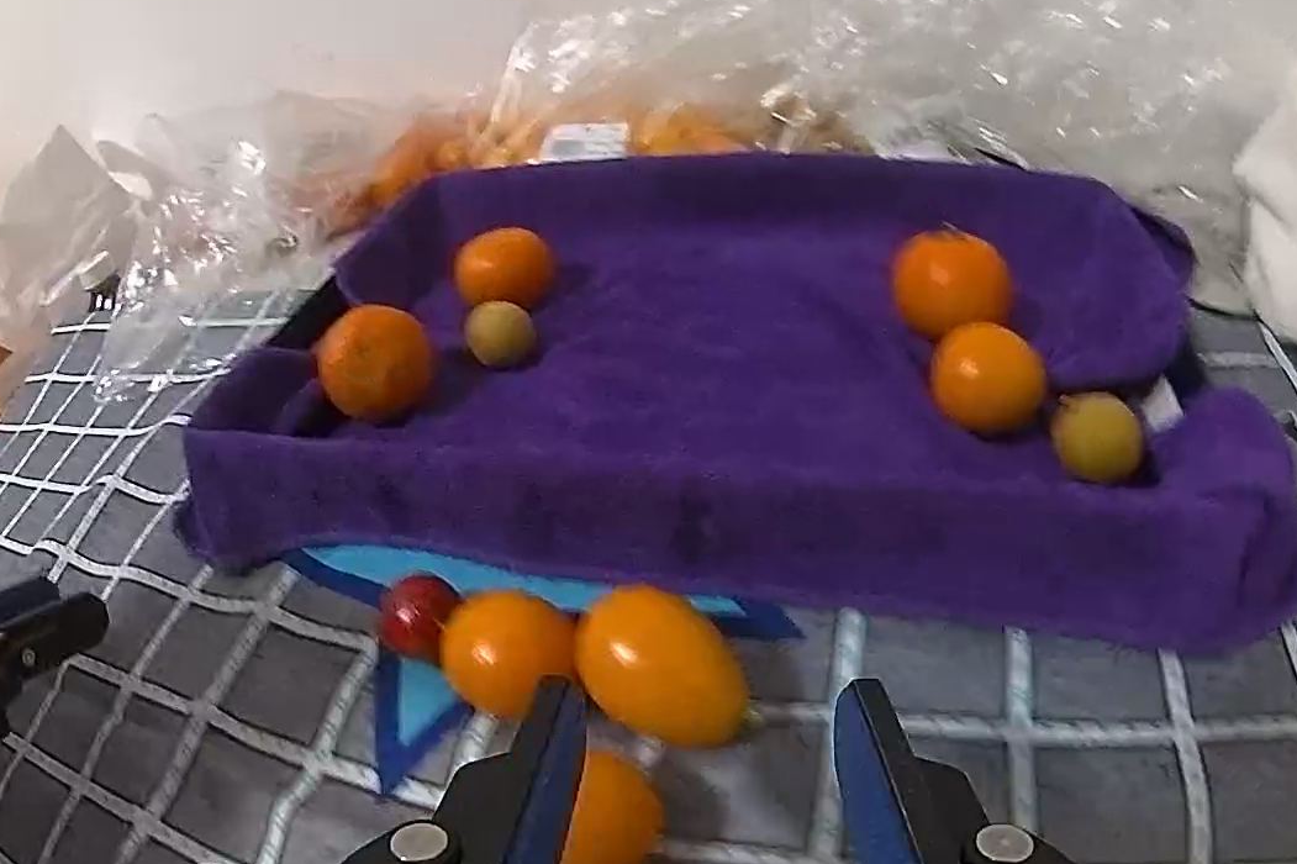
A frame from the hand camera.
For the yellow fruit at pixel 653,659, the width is 0.040m.
